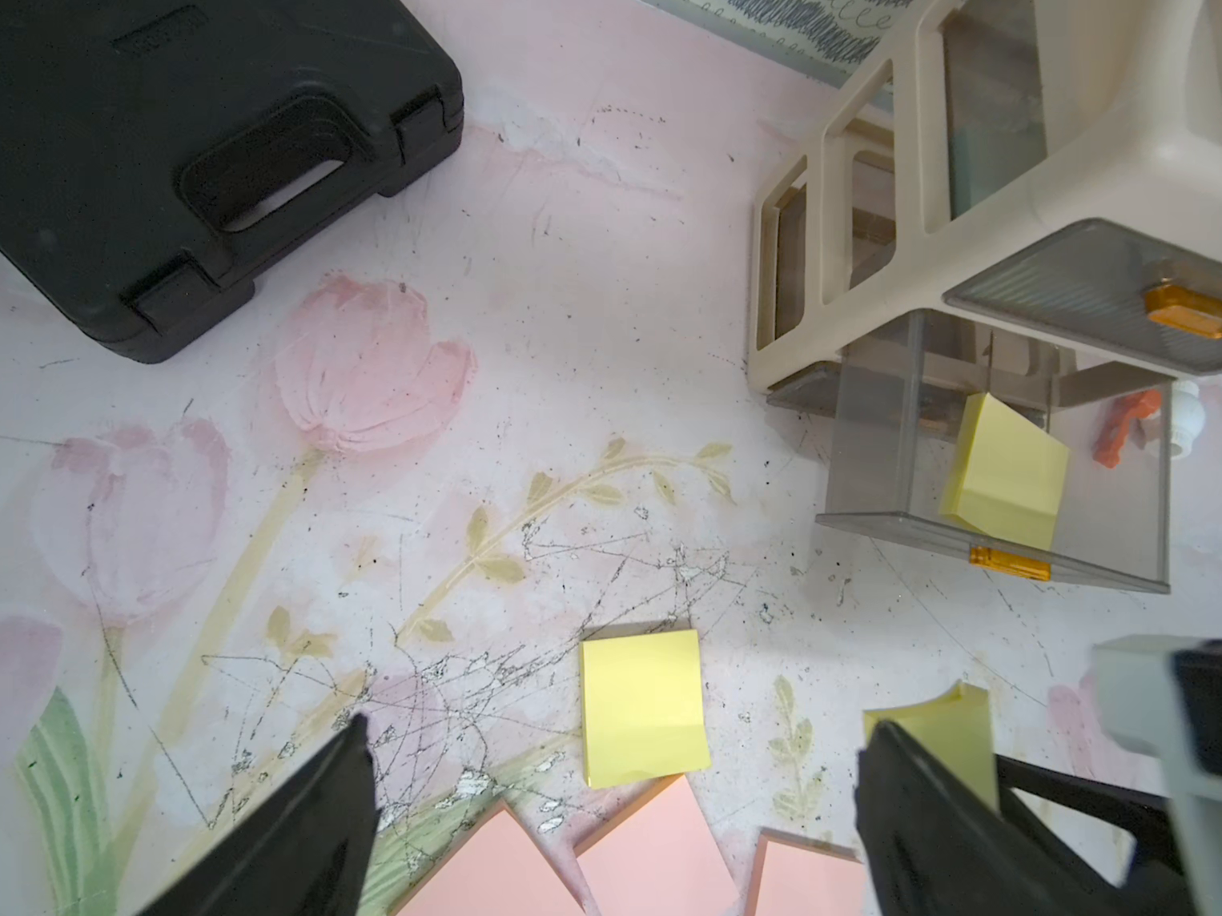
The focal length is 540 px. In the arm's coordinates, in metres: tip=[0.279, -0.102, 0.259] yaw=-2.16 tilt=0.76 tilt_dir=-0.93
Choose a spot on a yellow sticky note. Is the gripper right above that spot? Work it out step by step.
Yellow sticky note: pixel (642, 686)
Going straight down, the gripper lands at: (496, 639)
Error right in the image ~ 0.088 m
Error up in the image ~ -0.028 m
Image right, in the arm's axes = (cos(yaw), sin(yaw)) = (cos(-2.16), sin(-2.16)) = (-0.556, -0.831)
Image up, in the arm's axes = (-sin(yaw), cos(yaw)) = (0.831, -0.556)
Move = error right * image right + error up * image up = 0.088 * (-0.556, -0.831) + (-0.028) * (0.831, -0.556) = (-0.072, -0.058) m
New position = tip + move = (0.279, -0.102) + (-0.072, -0.058) = (0.207, -0.160) m
Distance to move = sqrt((-0.072)**2 + (-0.058)**2) = 0.092 m
Lined up (within 0.02 m)? 0.092 >= 0.02, so no
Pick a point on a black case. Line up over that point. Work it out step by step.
Black case: pixel (103, 118)
Going straight down, the gripper lands at: (496, 639)
Error right in the image ~ -0.197 m
Error up in the image ~ 0.228 m
Image right, in the arm's axes = (cos(yaw), sin(yaw)) = (cos(-2.16), sin(-2.16)) = (-0.556, -0.831)
Image up, in the arm's axes = (-sin(yaw), cos(yaw)) = (0.831, -0.556)
Move = error right * image right + error up * image up = -0.197 * (-0.556, -0.831) + 0.228 * (0.831, -0.556) = (0.299, 0.037) m
New position = tip + move = (0.279, -0.102) + (0.299, 0.037) = (0.578, -0.065) m
Distance to move = sqrt(0.299**2 + 0.037**2) = 0.301 m
Lined up before moving (within 0.02 m)? 0.301 >= 0.02, so no
